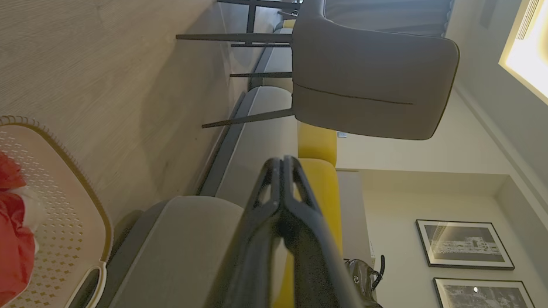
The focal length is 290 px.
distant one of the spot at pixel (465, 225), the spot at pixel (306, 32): the spot at pixel (465, 225)
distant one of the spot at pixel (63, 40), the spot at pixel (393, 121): the spot at pixel (393, 121)
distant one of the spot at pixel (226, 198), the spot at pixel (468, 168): the spot at pixel (468, 168)
